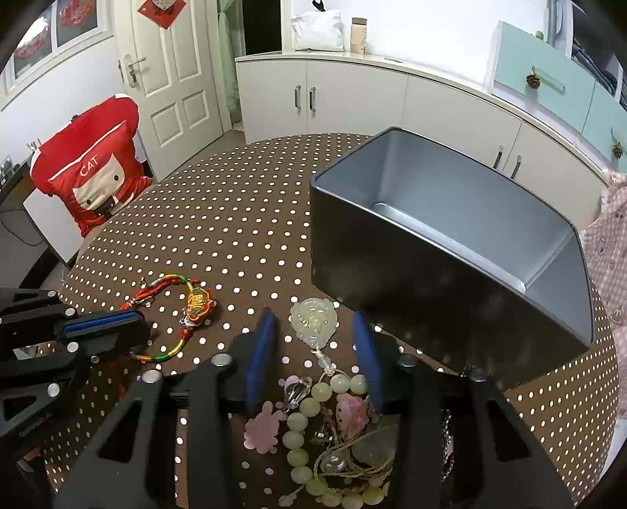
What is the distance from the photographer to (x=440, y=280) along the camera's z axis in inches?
2.99

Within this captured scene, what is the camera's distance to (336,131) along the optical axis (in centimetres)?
82.6

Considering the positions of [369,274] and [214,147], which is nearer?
[369,274]

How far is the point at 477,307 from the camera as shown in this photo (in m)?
0.071

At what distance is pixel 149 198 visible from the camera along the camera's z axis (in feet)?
0.665

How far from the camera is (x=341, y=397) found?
3.85 inches

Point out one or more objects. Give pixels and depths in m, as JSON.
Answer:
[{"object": "jade pendant", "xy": [316, 323], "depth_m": 0.122}, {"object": "tin box", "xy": [431, 297], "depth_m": 0.084}]

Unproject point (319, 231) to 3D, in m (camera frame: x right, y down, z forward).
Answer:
(0.003, -0.010, 0.104)

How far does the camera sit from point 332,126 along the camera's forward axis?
2.692 ft

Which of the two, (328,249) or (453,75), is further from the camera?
(453,75)

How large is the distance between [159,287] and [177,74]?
1.871 metres

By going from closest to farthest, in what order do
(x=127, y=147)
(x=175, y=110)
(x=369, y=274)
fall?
(x=369, y=274)
(x=127, y=147)
(x=175, y=110)

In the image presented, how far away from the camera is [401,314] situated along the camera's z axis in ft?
0.340

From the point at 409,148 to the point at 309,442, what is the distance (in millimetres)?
174

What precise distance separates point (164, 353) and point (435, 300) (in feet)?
0.451

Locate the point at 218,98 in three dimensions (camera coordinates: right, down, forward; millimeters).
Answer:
(-806, -1350, 1653)

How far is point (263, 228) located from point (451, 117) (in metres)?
0.713

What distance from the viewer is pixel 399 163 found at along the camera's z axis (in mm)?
150
